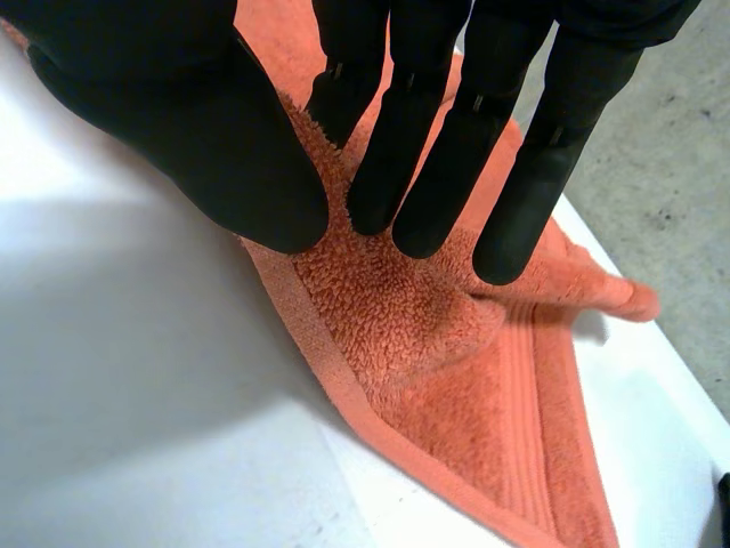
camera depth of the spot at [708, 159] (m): 0.496
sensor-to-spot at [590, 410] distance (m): 0.267
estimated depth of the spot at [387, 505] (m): 0.137
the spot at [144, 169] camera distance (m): 0.144
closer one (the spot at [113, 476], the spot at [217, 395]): spot at [113, 476]
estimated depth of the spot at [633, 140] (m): 0.539
